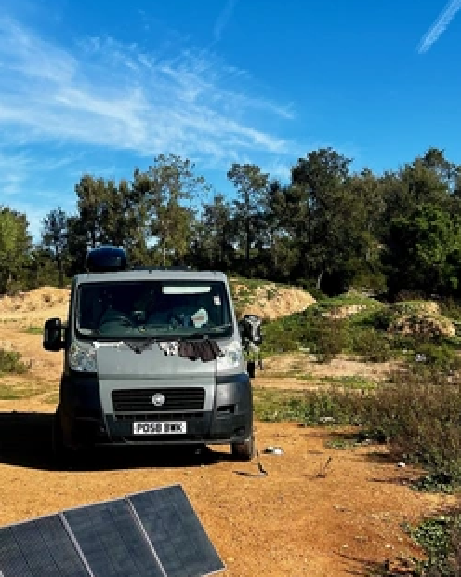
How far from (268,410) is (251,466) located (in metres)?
4.91

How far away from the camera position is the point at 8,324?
3914 cm

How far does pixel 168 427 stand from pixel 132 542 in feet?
9.82

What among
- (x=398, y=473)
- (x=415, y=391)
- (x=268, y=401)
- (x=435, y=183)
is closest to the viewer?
(x=398, y=473)

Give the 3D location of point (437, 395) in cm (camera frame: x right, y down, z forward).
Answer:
(279, 144, 1149)

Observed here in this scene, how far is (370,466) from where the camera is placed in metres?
9.43

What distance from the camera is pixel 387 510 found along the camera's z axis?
745 cm

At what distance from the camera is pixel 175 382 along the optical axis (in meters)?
8.35

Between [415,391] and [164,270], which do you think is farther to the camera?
[415,391]

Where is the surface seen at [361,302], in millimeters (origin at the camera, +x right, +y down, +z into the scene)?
(5288, 543, 33933)

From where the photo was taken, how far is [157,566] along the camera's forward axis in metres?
5.35

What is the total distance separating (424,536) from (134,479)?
3.11 metres

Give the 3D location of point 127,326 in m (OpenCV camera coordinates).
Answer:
(-1.15, 0.42, 8.95)

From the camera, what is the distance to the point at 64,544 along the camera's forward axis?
16.2ft

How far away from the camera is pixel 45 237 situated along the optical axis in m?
72.7

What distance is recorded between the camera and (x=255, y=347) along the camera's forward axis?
30.7 feet

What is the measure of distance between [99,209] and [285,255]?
15411mm

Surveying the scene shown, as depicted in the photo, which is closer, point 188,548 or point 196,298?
point 188,548

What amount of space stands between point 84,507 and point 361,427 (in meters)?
7.18

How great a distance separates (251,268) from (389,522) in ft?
171

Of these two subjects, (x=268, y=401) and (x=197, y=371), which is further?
(x=268, y=401)

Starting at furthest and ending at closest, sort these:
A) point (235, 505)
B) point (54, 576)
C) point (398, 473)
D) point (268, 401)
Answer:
1. point (268, 401)
2. point (398, 473)
3. point (235, 505)
4. point (54, 576)

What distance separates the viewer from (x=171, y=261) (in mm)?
57939
